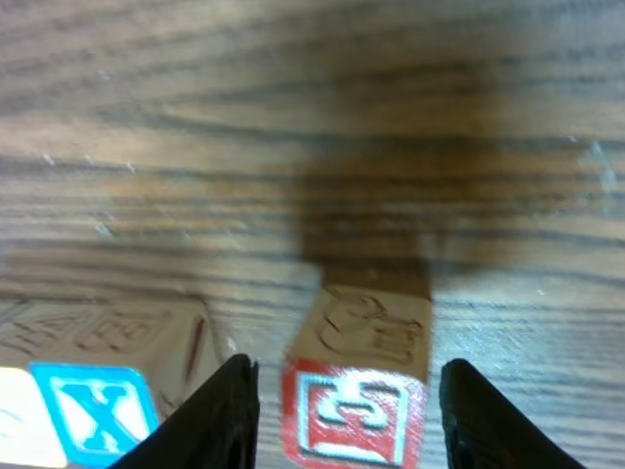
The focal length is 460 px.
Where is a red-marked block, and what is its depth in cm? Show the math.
Location: (354, 384)
Opposite edges: (284, 373), (426, 382)
Size in the image = sqrt((426 - 284)^2 + (382 - 373)^2) = 142 px
Physical size ≈ 2.8 cm
Distance = focal length * physical size / size in the image = 460 * 2.8 / 142 = 9.1 cm
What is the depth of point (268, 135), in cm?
10.8
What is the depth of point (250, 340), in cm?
13.0
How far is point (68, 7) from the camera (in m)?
0.106
